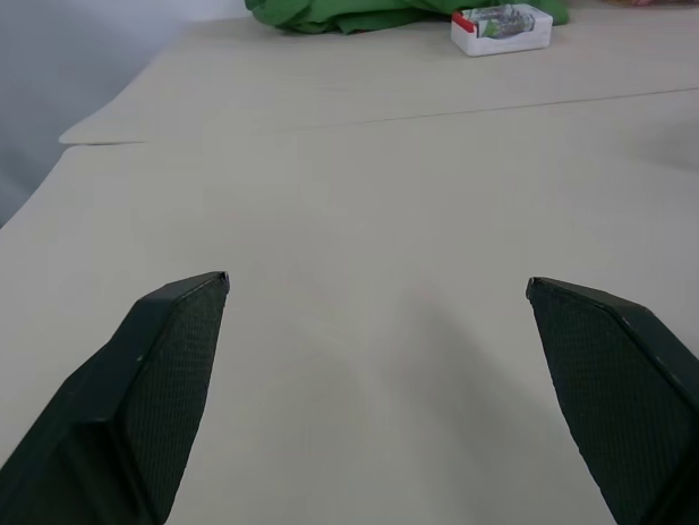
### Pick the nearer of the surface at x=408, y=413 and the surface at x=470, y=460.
the surface at x=470, y=460

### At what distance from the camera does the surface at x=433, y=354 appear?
14.8 centimetres

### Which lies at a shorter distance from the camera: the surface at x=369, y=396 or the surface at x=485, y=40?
the surface at x=369, y=396

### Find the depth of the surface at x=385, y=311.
16.7 centimetres

